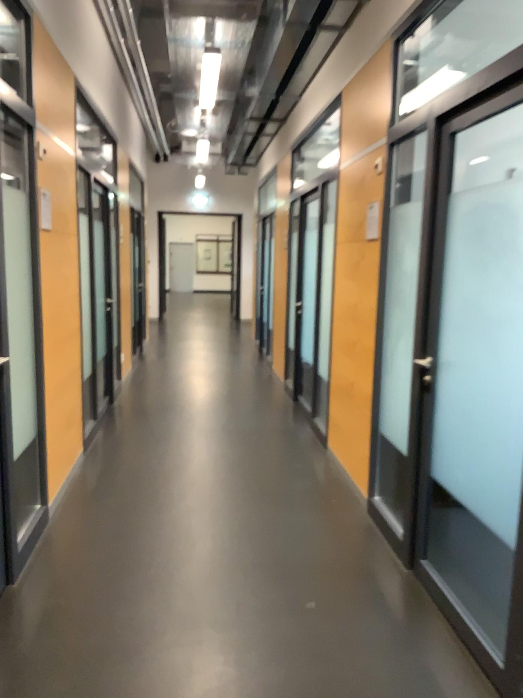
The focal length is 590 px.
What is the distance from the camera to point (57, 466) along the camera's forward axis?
11.6 ft

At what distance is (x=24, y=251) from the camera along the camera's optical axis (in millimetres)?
2740

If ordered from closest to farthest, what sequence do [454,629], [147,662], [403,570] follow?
[147,662] → [454,629] → [403,570]

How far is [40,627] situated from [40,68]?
2.63m

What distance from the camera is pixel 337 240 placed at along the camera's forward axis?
147 inches

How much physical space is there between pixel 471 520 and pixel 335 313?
1519 mm

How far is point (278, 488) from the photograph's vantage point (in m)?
3.79

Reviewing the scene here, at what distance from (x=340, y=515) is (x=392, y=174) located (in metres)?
1.95

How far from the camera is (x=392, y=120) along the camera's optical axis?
3174 millimetres

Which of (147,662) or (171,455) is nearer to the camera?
(147,662)

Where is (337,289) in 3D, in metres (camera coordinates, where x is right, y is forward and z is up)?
(0.49, 3.83, 0.38)

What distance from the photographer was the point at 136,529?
3150 mm

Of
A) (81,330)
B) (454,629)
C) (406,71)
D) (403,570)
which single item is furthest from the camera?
(81,330)

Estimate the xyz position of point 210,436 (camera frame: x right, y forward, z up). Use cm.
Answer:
(-43, 480, -73)

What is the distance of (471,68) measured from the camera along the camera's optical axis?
133 inches

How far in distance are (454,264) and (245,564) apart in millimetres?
1683

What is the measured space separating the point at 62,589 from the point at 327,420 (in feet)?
7.63

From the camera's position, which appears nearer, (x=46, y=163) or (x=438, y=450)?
(x=438, y=450)

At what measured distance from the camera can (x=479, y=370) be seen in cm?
219

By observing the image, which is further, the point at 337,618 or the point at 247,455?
the point at 247,455

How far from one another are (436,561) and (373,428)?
763mm

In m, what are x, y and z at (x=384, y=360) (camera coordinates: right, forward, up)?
(0.66, 3.17, -0.07)

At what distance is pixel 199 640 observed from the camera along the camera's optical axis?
2.24m
